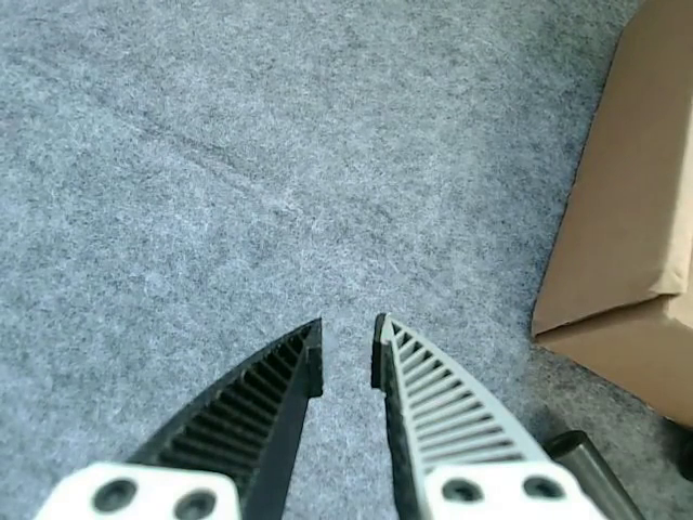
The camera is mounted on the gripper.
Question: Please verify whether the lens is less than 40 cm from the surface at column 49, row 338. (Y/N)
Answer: Y

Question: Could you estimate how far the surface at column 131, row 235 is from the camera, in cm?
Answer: ~17.2 cm

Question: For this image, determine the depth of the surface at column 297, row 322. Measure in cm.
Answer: ~17.2 cm

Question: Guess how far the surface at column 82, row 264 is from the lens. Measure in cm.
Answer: ~16.6 cm

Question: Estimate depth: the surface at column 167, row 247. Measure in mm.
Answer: ~173 mm

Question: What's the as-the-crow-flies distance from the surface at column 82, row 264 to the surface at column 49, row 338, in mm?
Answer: ~26 mm

